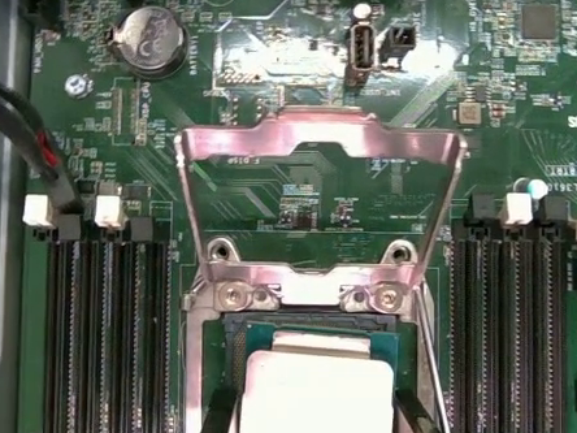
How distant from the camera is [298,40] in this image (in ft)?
0.530

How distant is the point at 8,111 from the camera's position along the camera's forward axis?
4.51 inches

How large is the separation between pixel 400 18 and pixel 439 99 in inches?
1.13

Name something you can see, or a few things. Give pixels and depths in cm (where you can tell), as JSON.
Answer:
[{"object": "green board", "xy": [482, 98], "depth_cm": 15.9}, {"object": "cpu cover", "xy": [313, 138]}]

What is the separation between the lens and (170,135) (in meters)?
0.161

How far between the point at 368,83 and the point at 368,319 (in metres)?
0.073

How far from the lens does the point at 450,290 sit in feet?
0.517

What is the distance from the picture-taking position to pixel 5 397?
0.157m

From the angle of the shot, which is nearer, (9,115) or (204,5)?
(9,115)

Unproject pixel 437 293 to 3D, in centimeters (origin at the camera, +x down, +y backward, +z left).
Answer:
(2.3, -15.8, -4.6)

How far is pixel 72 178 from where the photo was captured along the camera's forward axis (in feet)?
0.482

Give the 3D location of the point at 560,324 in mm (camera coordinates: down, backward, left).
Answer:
(32, -153, -81)

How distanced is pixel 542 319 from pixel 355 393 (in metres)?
0.061

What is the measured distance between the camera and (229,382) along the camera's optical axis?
0.515ft

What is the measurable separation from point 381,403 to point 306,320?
0.102ft

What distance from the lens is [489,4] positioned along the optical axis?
160 mm

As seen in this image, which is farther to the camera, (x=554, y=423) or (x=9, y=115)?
(x=554, y=423)

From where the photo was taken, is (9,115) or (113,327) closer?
(9,115)
